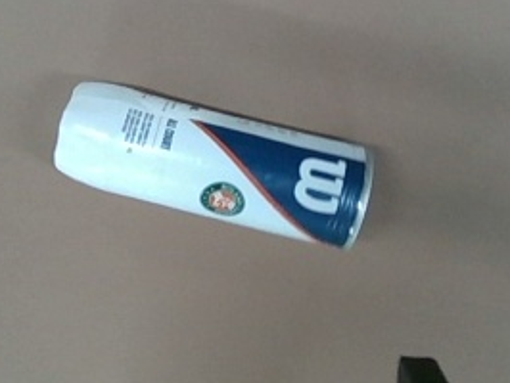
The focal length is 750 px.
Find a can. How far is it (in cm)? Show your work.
Pixel: (139, 144)
Opposite edges: (59, 124), (366, 201)
Size in the image = sqrt((366 - 59)^2 + (201 - 124)^2) = 317 px
True size ≈ 21.1 cm
Distance from the camera = focal length * true size / size in the image = 750 * 21.1 / 317 = 49.9 cm
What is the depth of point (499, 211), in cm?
57.0
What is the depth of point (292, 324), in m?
0.60
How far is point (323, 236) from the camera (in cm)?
50.7
